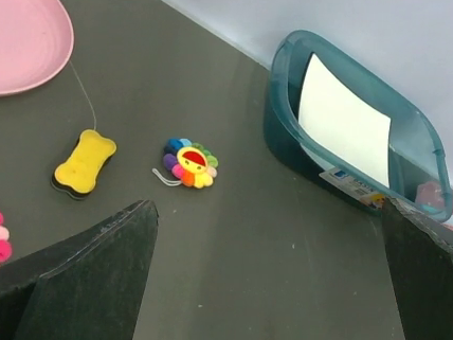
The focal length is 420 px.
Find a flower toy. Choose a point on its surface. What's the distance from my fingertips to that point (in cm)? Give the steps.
Where the fingertips would meet: at (267, 209), depth ≈ 14.9 cm
Flower toy: at (189, 161), depth ≈ 48.8 cm
Ahead = object depth - fingertip depth = 48.8 - 14.9 = 33.9 cm
Right of the fingertips ≈ -8.9 cm
Down from the fingertips ≈ -1.3 cm
Straight-line distance = √(ahead² + right² + down²) = √(33.9² + (-8.9)² + (-1.3)²) = 35.1 cm
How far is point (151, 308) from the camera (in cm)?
39.8
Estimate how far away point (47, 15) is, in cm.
46.9
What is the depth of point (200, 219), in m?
0.48
